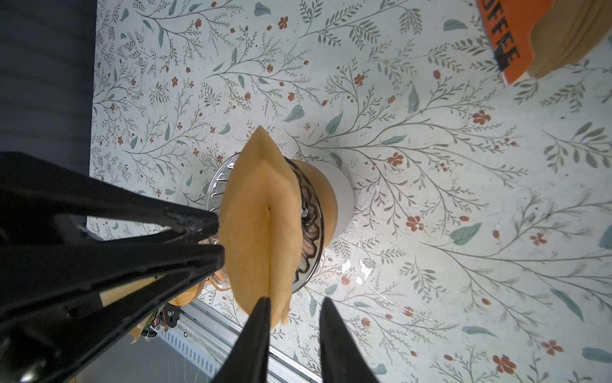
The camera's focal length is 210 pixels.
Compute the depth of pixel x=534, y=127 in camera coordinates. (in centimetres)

Approx. 21.1cm

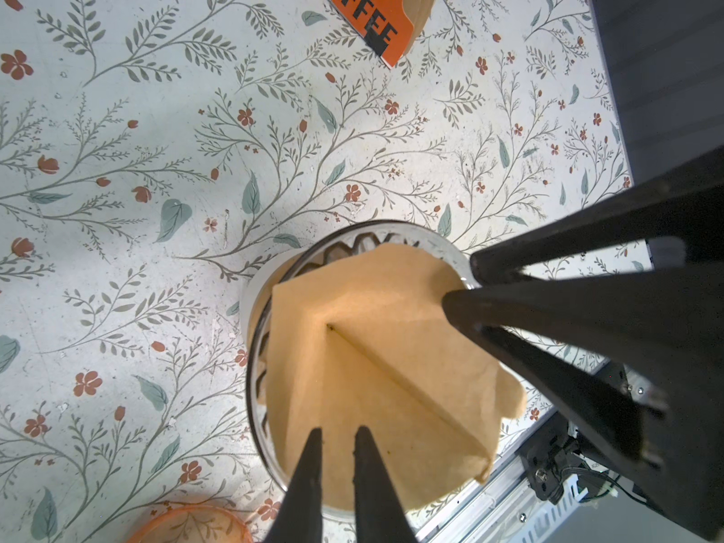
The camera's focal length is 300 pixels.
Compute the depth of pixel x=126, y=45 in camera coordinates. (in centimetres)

Approx. 20.5cm

